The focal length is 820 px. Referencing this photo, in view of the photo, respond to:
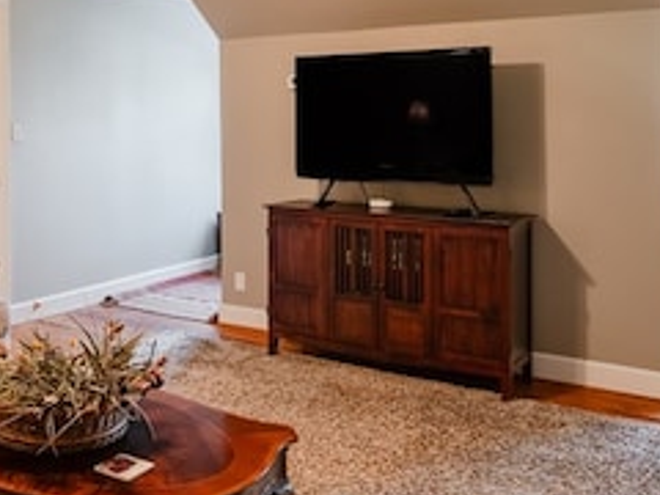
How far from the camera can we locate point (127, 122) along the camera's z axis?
20.1ft

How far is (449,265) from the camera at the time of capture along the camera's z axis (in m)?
4.48

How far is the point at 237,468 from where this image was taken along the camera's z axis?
88.2 inches

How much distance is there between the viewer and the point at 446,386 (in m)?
4.59

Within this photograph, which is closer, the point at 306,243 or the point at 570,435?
the point at 570,435

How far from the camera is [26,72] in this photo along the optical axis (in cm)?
512

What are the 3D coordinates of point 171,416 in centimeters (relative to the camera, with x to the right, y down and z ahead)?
(-49, 50, 253)

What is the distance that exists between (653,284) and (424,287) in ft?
3.46

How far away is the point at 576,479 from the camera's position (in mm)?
3571

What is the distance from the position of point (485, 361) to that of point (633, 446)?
0.74 metres

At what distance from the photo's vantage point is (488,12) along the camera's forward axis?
465cm

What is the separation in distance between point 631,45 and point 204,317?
3039 mm

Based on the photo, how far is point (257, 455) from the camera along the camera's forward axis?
2.33 m

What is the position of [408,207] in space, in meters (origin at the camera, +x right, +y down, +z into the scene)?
(0.40, -0.25, 4.97)

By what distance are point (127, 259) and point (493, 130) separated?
2950mm

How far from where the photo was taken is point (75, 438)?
2185 mm

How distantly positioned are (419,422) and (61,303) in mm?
2792

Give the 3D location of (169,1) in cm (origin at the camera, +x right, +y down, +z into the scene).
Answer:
(-129, -200, 639)

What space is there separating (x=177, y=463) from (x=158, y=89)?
4.62 m
